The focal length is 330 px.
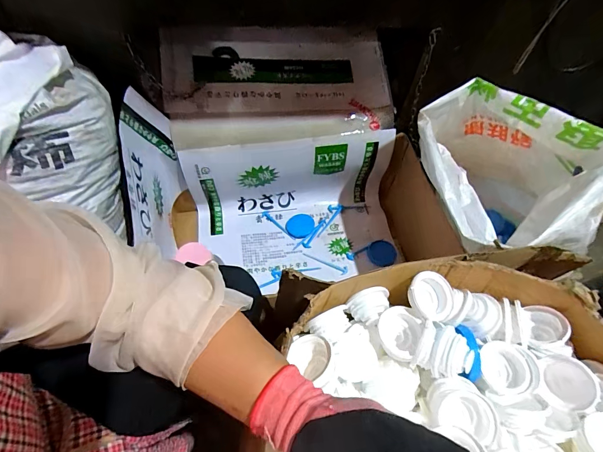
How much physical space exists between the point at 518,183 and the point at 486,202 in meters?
0.120

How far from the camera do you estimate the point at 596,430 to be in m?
0.440

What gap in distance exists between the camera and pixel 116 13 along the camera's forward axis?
52.3 cm

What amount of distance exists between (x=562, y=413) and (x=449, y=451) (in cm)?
39.5

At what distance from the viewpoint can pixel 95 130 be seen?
1.854 ft

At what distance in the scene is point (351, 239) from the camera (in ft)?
3.133

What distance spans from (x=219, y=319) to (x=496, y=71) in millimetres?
1001

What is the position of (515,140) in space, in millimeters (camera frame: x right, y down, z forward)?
(507, -204, 784)

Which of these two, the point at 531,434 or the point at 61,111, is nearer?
the point at 531,434

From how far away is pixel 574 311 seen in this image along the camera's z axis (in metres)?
0.503

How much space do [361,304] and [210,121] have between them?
55.4 centimetres

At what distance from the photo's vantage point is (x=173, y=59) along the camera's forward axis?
30.37 inches

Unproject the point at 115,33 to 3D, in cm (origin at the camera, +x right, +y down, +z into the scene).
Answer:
(-31.3, -32.3, 55.4)

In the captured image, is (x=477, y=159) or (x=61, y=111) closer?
(x=61, y=111)

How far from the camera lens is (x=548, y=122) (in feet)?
2.171

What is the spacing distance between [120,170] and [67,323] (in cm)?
48.6

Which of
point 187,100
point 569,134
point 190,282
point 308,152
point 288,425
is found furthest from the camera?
point 308,152

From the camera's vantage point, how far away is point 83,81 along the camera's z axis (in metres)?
0.564

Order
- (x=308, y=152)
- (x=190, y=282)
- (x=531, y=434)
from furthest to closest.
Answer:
(x=308, y=152)
(x=531, y=434)
(x=190, y=282)

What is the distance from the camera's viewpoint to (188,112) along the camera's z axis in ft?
2.520

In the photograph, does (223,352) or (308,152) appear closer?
(223,352)

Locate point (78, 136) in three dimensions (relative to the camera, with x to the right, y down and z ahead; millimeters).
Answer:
(-373, -149, 551)

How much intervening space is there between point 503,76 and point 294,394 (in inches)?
40.78
